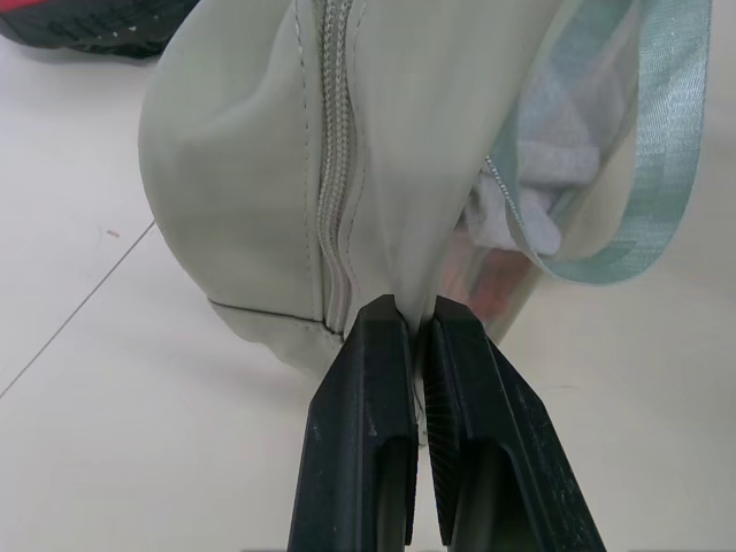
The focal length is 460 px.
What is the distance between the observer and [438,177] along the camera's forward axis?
7.9 cm

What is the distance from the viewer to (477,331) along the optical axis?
0.244 ft

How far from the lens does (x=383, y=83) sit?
8.3cm

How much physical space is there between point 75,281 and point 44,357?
0.159 ft

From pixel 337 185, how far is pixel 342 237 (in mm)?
13

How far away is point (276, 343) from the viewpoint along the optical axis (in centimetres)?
16.1

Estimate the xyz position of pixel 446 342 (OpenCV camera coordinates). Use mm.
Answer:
(13, 10, 73)

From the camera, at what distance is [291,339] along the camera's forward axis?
15.5 centimetres

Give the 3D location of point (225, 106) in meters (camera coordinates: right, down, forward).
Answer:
(-0.034, -0.041, 0.107)

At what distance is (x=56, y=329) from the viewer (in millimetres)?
262

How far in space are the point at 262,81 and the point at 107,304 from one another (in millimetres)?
216

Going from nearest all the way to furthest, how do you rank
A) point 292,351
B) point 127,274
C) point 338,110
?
1. point 338,110
2. point 292,351
3. point 127,274

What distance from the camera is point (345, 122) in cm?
9.2

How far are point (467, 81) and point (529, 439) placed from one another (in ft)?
0.190

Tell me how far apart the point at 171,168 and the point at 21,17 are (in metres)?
0.372

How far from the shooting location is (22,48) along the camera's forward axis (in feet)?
1.376

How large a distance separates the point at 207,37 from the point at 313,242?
0.056 metres

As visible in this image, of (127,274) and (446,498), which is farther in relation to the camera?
(127,274)

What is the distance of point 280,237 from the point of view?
122 millimetres

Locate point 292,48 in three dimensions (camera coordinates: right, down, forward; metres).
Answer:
(-0.015, -0.046, 0.091)

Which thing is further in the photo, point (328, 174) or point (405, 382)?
point (328, 174)

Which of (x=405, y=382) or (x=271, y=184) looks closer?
(x=405, y=382)

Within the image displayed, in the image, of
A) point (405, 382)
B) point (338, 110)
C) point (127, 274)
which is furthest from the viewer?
point (127, 274)
